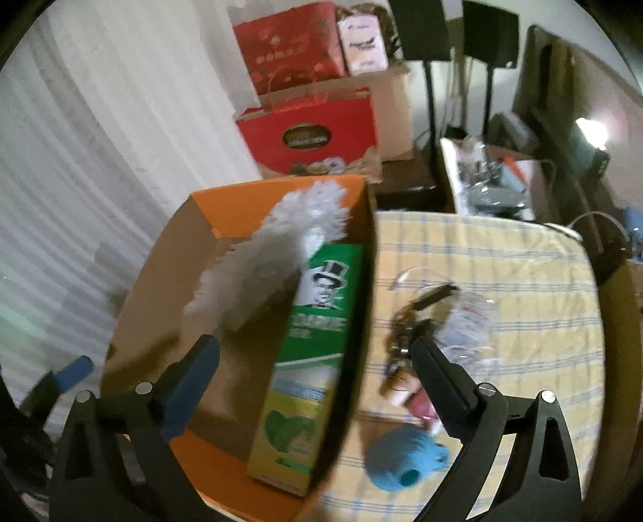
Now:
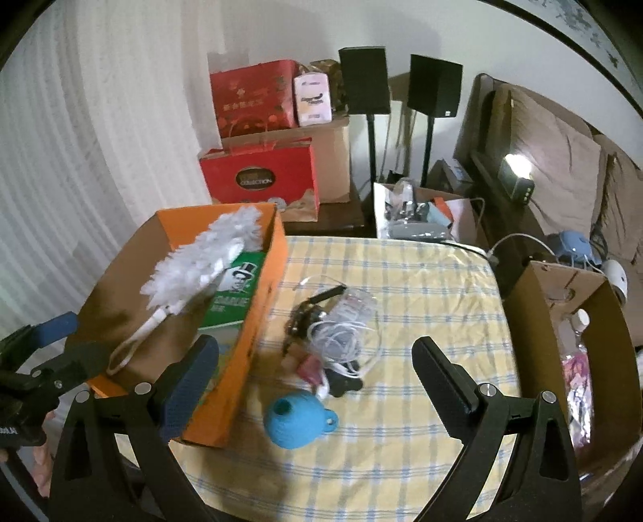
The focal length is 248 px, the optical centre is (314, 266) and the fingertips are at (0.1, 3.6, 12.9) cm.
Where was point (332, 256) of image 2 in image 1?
[430, 241]
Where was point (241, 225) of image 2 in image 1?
[319, 209]
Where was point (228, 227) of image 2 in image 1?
[301, 214]
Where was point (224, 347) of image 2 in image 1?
[319, 393]
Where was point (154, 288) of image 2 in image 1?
[205, 307]
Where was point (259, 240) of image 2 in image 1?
[342, 226]
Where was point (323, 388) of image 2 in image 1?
[437, 424]
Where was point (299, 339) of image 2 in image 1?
[408, 361]
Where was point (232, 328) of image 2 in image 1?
[328, 365]
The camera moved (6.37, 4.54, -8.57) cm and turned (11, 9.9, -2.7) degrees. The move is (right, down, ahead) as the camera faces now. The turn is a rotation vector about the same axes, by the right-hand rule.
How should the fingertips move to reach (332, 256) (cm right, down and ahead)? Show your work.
Same point in image 1: (430, 241)
Lens distortion: too large to triangulate
Depth by eye ≈ 38.1 cm
Right of the camera = (x - centre x) * depth / focal length = (332 - 314) * 38.1 / 248 = 2.8 cm
Down from the camera = (y - centre y) * depth / focal length = (256 - 266) * 38.1 / 248 = -1.5 cm
Offset = (right, down, depth) - fingertips = (2.8, -1.5, 38.1) - (0.1, 3.6, 12.9) = (2.7, -5.1, 25.2) cm
Between the fingers? no
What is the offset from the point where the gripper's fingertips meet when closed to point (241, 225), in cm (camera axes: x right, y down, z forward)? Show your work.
Same point in image 1: (319, 209)
Lens distortion: too large to triangulate
Depth by eye ≈ 31.1 cm
Right of the camera ≈ -9.6 cm
Down from the camera ≈ -5.5 cm
Offset = (right, down, depth) - fingertips = (-9.6, -5.5, 31.1) - (0.1, 3.6, 12.9) = (-9.7, -9.1, 18.2) cm
Between the fingers? no
